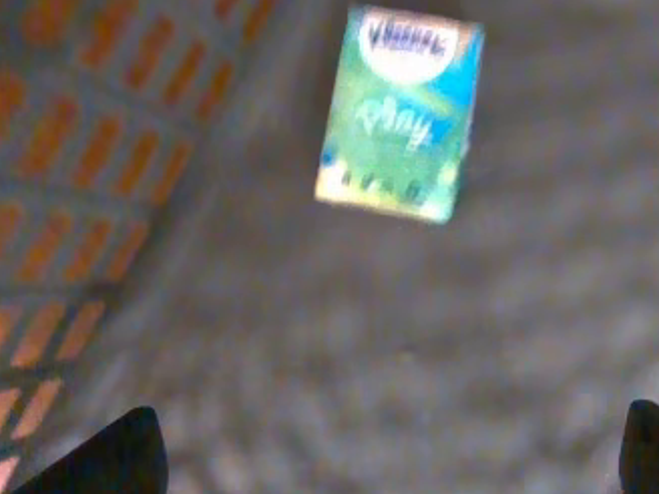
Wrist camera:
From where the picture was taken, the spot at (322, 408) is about 27.6 cm away.
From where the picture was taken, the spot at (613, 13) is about 24.7 cm away.
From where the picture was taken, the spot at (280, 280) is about 27.8 cm away.
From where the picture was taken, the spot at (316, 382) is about 27.6 cm away.
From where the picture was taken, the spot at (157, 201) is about 26.2 cm away.
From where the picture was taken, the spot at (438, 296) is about 26.5 cm away.
